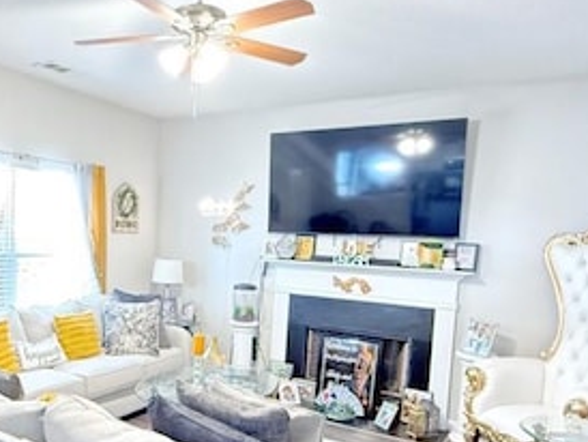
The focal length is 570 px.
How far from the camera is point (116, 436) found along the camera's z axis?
159 cm

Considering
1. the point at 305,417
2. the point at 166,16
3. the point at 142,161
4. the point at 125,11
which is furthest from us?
the point at 142,161

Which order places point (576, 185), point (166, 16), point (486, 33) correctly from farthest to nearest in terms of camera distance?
1. point (576, 185)
2. point (486, 33)
3. point (166, 16)

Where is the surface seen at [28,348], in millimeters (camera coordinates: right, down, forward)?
(-1899, 915, 3725)

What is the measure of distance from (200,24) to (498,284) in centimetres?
306

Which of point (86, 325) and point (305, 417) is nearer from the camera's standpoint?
point (305, 417)

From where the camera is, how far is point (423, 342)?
485 cm

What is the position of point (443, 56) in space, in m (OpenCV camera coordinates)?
(0.87, -1.02, 4.12)

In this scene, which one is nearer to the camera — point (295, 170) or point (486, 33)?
point (486, 33)

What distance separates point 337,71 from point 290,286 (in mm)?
1878

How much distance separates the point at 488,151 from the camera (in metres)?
4.80

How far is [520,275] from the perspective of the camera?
466 cm

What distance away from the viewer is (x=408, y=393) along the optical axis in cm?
467

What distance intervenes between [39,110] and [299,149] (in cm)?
225

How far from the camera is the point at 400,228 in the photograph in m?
4.92

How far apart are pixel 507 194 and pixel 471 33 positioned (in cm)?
146

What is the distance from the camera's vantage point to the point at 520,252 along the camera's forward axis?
467cm

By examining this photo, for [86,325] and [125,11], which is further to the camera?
[86,325]

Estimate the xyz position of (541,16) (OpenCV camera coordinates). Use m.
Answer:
(1.20, -1.03, 3.49)

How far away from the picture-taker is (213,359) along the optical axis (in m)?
3.82

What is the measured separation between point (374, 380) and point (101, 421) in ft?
11.7

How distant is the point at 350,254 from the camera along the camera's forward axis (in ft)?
16.8

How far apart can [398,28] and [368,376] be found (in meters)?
2.75
